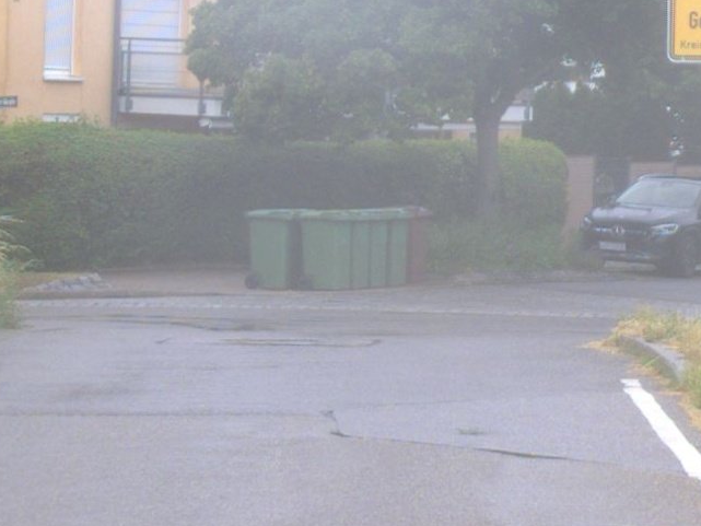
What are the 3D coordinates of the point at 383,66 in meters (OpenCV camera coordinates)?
(0.45, -2.72, 51.93)

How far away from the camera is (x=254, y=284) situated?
50387 mm

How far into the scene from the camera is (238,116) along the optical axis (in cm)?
6240

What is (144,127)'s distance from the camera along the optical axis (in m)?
55.5

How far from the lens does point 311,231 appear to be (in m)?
50.4

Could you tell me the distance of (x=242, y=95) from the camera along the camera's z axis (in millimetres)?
62231

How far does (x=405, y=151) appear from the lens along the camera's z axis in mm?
58553

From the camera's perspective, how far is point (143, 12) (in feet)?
207

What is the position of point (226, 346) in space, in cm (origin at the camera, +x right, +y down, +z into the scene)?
(-85, 56, 2576)

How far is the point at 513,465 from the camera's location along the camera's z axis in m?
16.5

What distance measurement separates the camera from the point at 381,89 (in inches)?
2060

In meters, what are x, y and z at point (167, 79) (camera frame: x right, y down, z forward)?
(-3.06, -3.06, 63.00)
